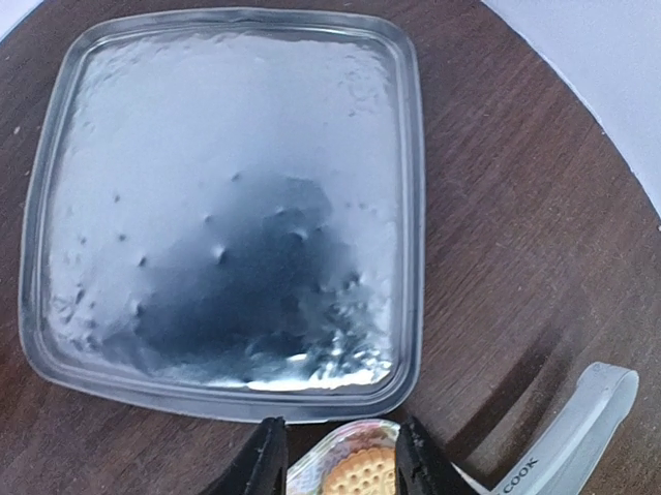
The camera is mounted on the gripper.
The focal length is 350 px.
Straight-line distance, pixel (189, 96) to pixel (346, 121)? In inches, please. 3
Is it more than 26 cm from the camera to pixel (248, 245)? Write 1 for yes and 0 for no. 0
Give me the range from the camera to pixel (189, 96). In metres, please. 0.15
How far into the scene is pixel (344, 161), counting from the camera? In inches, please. 6
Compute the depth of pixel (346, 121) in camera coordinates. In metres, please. 0.15
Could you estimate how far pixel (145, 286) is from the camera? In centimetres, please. 14
